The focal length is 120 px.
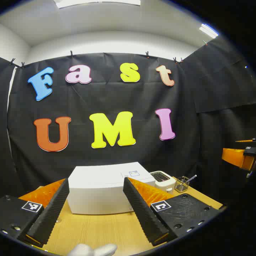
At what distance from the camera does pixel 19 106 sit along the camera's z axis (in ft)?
1.846

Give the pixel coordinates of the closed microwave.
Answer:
(108, 188)

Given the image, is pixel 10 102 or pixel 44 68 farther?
pixel 44 68

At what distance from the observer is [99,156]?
30.70 inches

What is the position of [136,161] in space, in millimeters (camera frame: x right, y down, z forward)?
(80, 293, 853)

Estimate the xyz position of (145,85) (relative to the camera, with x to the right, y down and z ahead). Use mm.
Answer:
(170, -409, 925)

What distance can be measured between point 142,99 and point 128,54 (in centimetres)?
55.7

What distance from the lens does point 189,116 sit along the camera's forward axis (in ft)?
3.072

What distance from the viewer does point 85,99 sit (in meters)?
0.778

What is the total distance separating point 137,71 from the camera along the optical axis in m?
0.923

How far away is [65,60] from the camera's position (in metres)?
0.734

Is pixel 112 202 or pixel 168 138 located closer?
pixel 112 202

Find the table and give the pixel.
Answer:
(99,231)

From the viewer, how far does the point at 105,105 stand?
81.8 cm

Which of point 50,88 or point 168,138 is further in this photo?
point 168,138

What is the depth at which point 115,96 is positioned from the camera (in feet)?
2.774

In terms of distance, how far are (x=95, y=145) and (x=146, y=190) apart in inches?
28.33

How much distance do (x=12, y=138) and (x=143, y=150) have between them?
1.038 metres

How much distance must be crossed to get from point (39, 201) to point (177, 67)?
137.7cm
